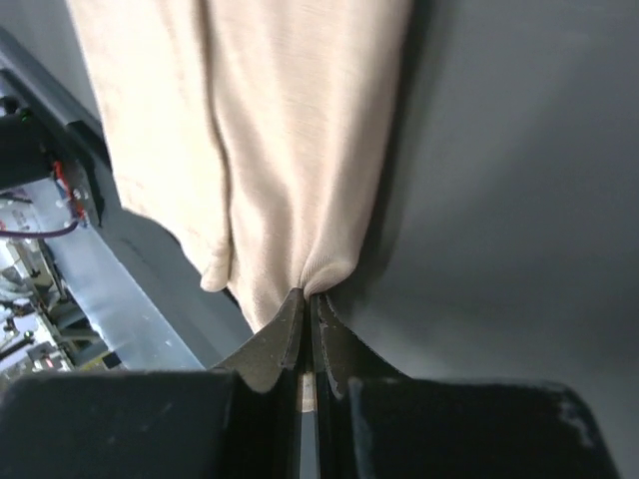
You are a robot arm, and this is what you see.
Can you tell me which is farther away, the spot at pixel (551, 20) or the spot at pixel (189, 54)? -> the spot at pixel (189, 54)
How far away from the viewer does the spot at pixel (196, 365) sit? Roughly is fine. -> 35 centimeters
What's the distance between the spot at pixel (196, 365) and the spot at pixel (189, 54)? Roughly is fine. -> 28 centimeters
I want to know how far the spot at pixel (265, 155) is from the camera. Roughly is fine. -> 14 centimeters
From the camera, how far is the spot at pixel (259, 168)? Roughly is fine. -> 15 centimeters
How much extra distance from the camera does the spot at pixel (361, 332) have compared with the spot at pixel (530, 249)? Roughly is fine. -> 6 centimeters
